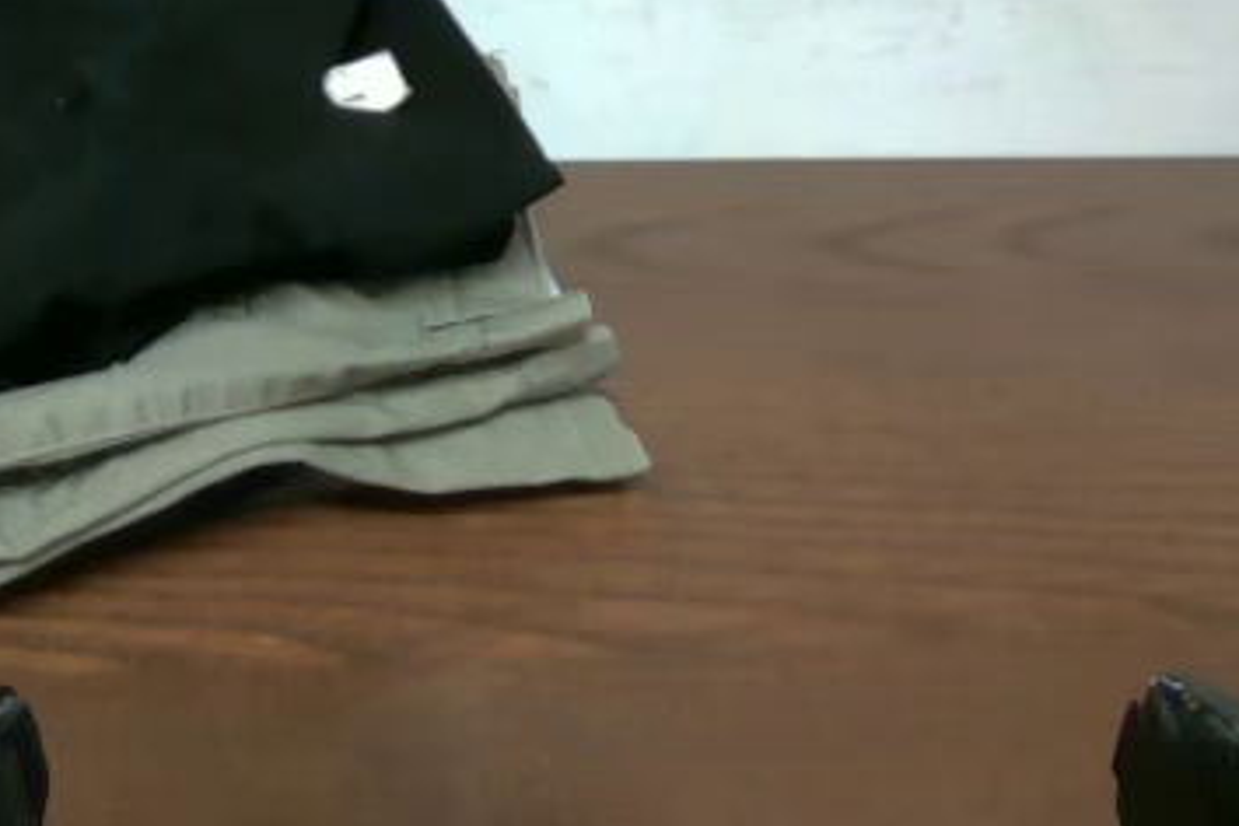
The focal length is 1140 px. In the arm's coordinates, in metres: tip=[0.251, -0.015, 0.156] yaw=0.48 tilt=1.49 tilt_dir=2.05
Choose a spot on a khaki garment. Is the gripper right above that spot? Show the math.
Khaki garment: at (411, 386)
Going straight down, the gripper lands: below the picture
Error right in the picture ≈ -0.050 m
Error up in the picture ≈ 0.235 m
Picture right, in the arm's axes = (cos(yaw), sin(yaw)) = (cos(0.48), sin(0.48)) = (0.887, 0.462)
Picture up, in the arm's axes = (-sin(yaw), cos(yaw)) = (-0.462, 0.887)
Move = error right * picture right + error up * picture up = -0.050 * (0.887, 0.462) + 0.235 * (-0.462, 0.887) = (-0.153, 0.185) m
New position = tip + move = (0.251, -0.015) + (-0.153, 0.185) = (0.098, 0.170) m
Distance to move = sqrt((-0.153)^2 + 0.185^2) = 0.240 m
Lined up (within 0.02 m)? 0.240 >= 0.02, so no
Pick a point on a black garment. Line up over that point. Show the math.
Black garment: at (75, 155)
Going straight down, the gripper lands: below the picture
Error right in the picture ≈ -0.149 m
Error up in the picture ≈ 0.250 m
Picture right, in the arm's axes = (cos(yaw), sin(yaw)) = (cos(0.48), sin(0.48)) = (0.887, 0.462)
Picture up, in the arm's axes = (-sin(yaw), cos(yaw)) = (-0.462, 0.887)
Move = error right * picture right + error up * picture up = -0.149 * (0.887, 0.462) + 0.250 * (-0.462, 0.887) = (-0.248, 0.153) m
New position = tip + move = (0.251, -0.015) + (-0.248, 0.153) = (0.003, 0.138) m
Distance to move = sqrt((-0.248)^2 + 0.153^2) = 0.291 m
Lined up before the move (within 0.02 m)? 0.291 >= 0.02, so no
